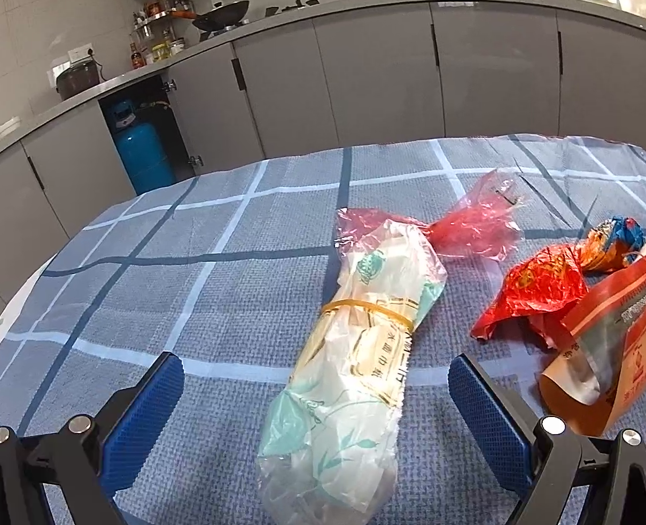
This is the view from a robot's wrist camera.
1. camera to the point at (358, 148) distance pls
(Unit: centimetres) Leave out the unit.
37.6
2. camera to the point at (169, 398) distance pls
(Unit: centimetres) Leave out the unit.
9.5
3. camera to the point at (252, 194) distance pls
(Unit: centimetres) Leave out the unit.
34.3
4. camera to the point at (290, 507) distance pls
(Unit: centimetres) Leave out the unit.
7.8
